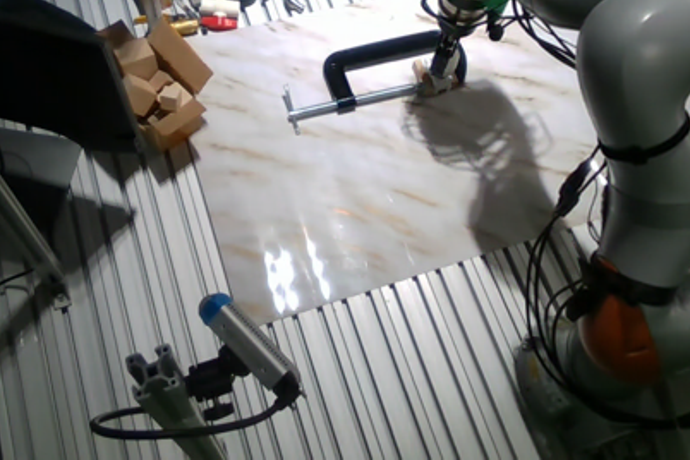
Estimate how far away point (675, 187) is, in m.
0.88
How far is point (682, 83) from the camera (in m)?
0.83
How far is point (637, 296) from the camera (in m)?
0.93
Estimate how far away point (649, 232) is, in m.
0.91
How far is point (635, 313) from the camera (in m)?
0.94
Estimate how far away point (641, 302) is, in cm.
93.1
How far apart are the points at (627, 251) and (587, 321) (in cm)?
10.7
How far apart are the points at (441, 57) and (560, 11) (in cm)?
41.9
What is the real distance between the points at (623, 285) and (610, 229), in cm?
7.0
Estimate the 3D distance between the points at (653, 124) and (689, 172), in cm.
7.9
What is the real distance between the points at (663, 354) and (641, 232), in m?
0.16
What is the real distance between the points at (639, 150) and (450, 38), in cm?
57.0
